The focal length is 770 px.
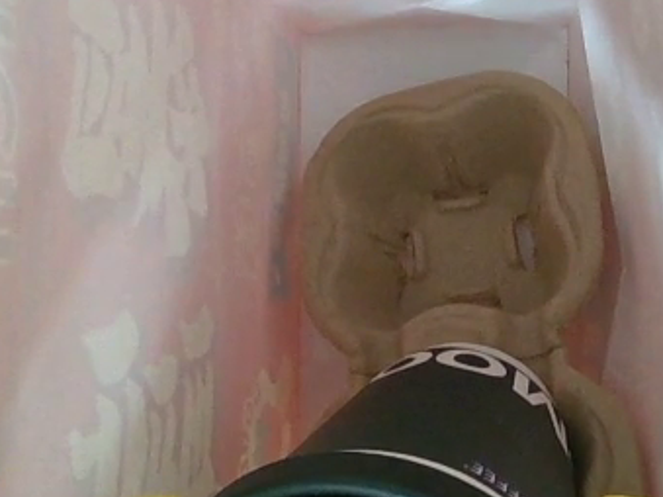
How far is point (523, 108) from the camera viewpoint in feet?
0.82

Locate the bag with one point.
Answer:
(108, 135)

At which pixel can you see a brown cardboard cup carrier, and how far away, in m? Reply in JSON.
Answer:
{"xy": [450, 204], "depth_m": 0.279}

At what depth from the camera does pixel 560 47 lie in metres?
0.27

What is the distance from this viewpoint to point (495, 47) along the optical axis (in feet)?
0.90

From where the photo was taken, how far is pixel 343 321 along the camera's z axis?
0.26 m

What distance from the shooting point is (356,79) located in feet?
0.94

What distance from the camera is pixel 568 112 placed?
0.24 meters

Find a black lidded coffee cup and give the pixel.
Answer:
(421, 468)

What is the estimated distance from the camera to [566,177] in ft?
0.78
